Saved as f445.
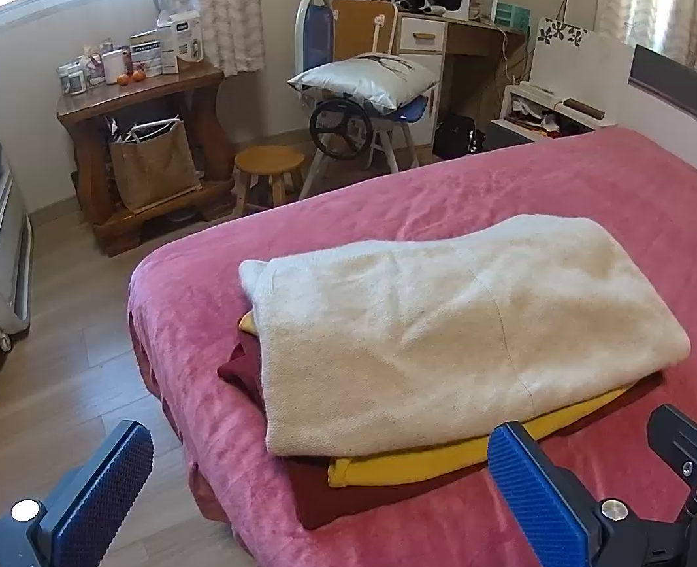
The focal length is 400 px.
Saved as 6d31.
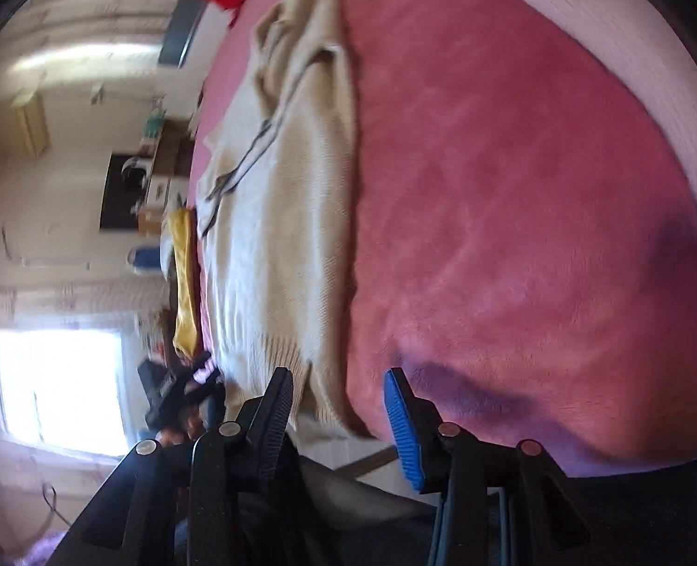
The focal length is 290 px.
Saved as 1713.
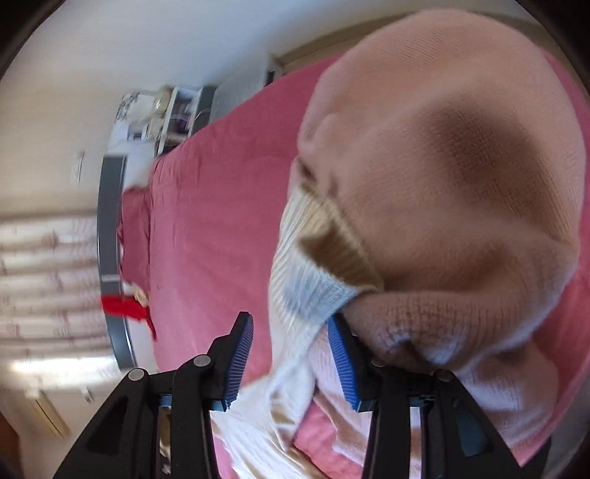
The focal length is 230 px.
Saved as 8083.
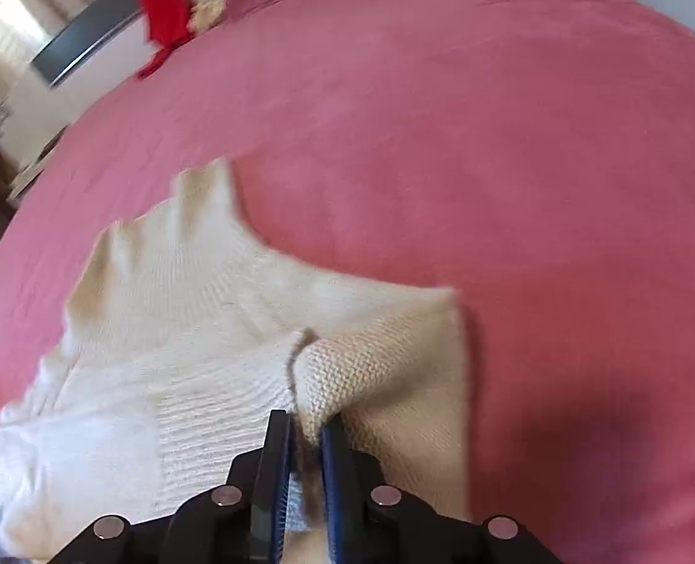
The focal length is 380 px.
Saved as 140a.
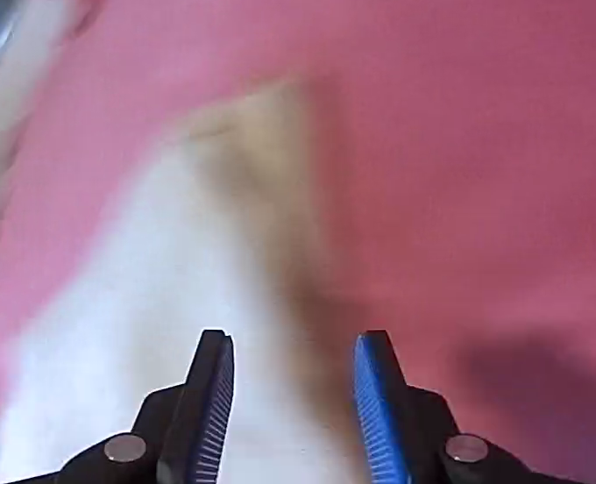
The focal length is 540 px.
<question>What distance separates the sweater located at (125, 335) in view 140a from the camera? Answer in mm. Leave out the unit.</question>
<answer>330</answer>
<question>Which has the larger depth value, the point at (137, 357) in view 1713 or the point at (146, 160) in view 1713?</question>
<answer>point at (137, 357) in view 1713</answer>
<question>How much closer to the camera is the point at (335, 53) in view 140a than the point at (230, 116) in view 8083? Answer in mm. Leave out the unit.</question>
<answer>155</answer>
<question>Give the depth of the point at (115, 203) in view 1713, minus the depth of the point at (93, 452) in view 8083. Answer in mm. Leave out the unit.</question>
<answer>1106</answer>
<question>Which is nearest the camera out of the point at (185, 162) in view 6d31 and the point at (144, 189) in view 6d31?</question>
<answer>point at (144, 189) in view 6d31</answer>
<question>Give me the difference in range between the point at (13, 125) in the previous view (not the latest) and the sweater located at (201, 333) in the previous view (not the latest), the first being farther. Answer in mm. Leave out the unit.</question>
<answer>1065</answer>
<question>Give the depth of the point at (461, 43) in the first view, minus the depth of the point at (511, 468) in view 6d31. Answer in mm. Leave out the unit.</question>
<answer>1625</answer>
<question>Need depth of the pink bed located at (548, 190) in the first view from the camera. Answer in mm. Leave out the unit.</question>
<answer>728</answer>
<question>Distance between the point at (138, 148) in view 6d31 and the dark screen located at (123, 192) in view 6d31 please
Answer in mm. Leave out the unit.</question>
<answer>446</answer>
